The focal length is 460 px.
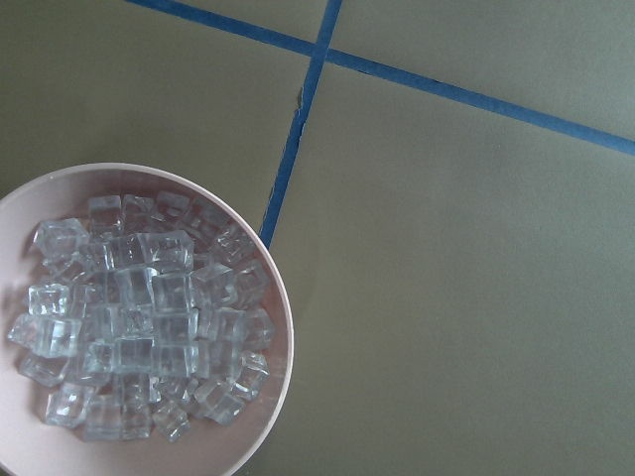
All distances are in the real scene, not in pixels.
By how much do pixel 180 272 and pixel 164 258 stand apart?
0.044ft

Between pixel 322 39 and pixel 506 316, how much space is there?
254mm

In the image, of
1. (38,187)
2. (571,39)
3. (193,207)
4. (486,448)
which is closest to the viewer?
(38,187)

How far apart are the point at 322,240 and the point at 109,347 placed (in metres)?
0.165

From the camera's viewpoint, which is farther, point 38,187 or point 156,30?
point 156,30

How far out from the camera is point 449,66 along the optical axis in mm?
343

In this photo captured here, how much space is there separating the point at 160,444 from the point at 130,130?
9.01 inches

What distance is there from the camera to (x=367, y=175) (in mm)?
349

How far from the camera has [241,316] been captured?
0.989 ft

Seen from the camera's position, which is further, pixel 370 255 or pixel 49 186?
pixel 370 255

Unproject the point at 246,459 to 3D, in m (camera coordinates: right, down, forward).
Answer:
(-0.042, 0.129, 0.265)

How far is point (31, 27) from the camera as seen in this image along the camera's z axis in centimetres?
34.2

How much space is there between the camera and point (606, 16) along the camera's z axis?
0.340m

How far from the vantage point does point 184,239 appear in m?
0.294

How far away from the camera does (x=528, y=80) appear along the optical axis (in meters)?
0.343

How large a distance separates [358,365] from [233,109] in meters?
0.219

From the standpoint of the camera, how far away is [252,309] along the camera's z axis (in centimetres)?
30.1

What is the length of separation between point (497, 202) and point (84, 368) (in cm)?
31.5

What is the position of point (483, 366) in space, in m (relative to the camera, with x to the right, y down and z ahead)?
(0.129, 0.102, 0.360)

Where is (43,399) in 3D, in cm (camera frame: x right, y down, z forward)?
(-18.5, 10.9, 30.7)

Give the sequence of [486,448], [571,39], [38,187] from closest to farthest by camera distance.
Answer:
[38,187]
[571,39]
[486,448]

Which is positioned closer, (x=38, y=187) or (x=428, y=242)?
(x=38, y=187)

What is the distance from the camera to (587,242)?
1.156 ft
